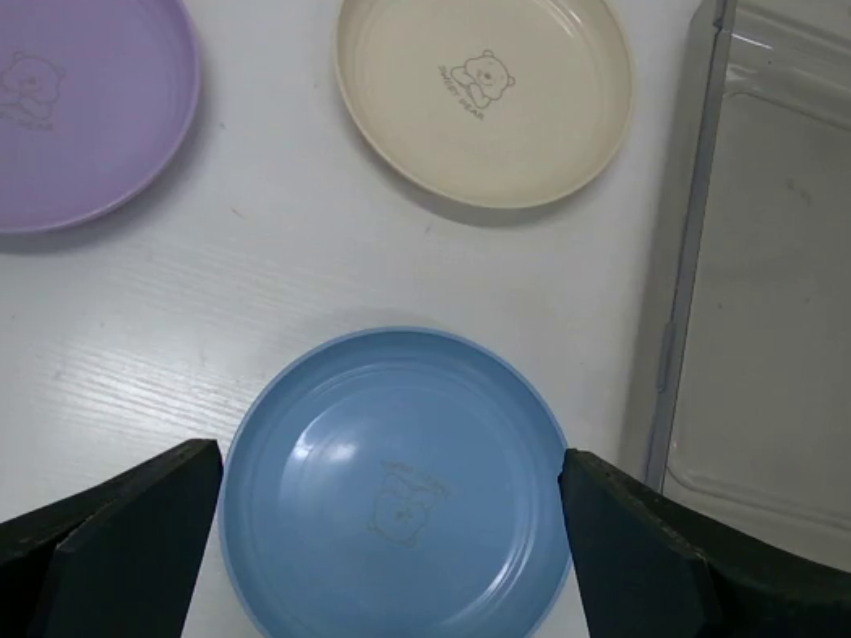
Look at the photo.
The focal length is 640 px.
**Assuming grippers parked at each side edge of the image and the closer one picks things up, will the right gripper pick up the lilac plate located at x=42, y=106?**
no

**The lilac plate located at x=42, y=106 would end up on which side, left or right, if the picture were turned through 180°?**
right

